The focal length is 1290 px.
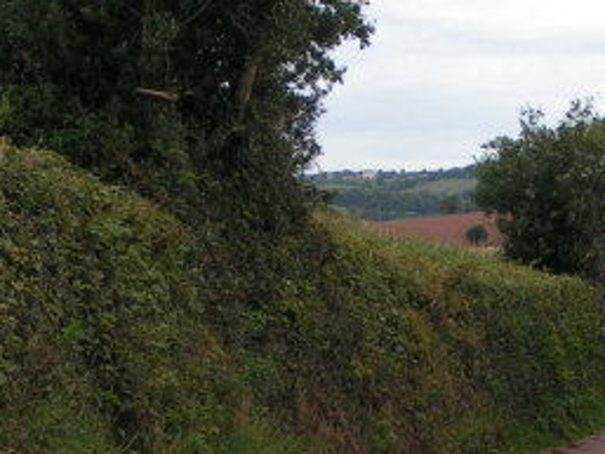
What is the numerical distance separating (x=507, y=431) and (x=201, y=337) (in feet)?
32.9

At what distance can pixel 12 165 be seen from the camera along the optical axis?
10.5 m

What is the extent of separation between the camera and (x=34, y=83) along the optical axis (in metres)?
15.0

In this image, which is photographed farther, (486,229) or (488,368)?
(486,229)

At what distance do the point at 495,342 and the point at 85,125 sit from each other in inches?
408

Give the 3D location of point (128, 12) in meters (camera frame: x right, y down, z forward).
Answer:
(-1.98, -2.45, 15.04)

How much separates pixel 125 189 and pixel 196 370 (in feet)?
7.28

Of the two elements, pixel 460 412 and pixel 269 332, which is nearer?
pixel 269 332

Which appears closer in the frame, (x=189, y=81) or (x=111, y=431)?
(x=111, y=431)

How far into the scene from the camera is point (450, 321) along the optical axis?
20.3 meters

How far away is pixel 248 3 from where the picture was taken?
15.5 metres

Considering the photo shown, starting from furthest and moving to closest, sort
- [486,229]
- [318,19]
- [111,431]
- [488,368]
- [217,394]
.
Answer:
[486,229], [488,368], [318,19], [217,394], [111,431]

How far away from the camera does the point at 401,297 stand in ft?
60.8

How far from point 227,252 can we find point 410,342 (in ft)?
14.2

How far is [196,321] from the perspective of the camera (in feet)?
44.4

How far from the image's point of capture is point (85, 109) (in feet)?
49.0

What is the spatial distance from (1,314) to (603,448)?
661 inches

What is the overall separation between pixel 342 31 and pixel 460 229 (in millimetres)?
35155

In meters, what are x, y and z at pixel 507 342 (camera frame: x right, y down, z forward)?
(3.71, 2.10, 23.29)

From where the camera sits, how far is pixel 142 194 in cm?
1431

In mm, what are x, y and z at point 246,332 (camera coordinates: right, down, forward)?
(-620, 1184, 14672)

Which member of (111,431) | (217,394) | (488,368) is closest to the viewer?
(111,431)

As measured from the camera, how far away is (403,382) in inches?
705
